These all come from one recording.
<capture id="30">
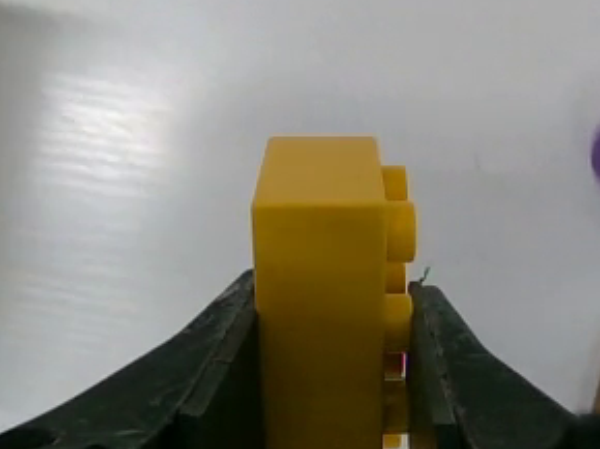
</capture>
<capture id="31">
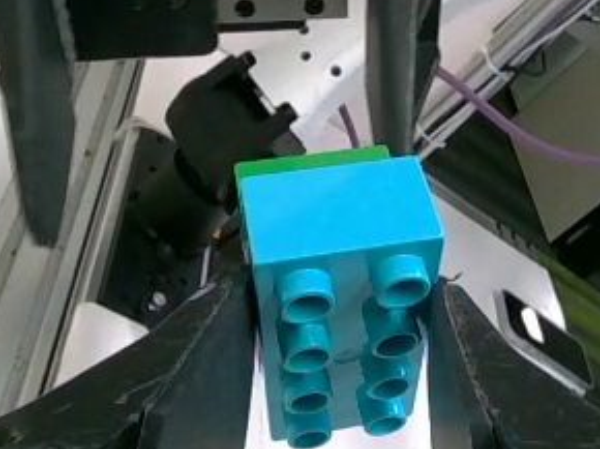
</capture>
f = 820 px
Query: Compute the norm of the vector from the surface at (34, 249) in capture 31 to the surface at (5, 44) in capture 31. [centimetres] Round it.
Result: 40
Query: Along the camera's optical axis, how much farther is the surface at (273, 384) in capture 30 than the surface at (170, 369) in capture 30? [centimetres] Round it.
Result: 3
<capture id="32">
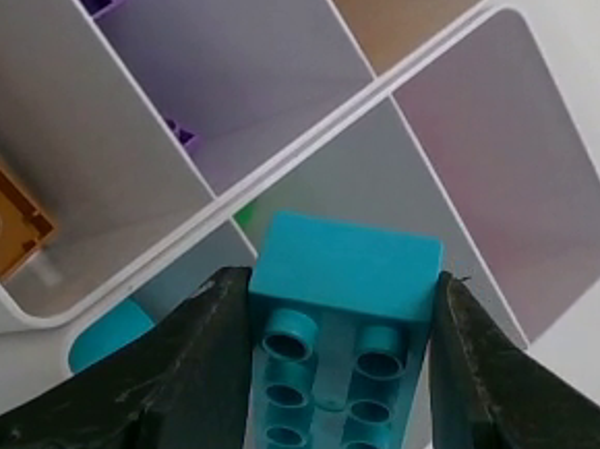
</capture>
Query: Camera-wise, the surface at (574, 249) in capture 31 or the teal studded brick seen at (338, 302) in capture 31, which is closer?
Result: teal studded brick seen at (338, 302) in capture 31
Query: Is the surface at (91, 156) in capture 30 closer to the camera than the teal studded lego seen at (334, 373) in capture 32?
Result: no
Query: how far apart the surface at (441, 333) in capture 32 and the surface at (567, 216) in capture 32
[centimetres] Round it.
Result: 16
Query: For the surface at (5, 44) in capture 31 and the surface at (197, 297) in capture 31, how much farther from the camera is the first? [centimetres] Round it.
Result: 4
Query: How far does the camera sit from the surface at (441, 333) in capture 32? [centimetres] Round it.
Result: 12
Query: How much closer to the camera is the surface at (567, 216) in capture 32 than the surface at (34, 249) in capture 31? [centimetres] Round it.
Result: 29
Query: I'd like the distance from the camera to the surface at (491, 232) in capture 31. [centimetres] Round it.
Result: 103
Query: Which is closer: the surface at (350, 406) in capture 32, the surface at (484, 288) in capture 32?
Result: surface at (350, 406) in capture 32
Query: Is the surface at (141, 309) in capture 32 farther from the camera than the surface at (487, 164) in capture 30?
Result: no
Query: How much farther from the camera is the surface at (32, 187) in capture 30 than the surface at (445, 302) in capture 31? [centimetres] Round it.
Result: 19
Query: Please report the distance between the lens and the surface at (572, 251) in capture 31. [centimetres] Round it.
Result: 372
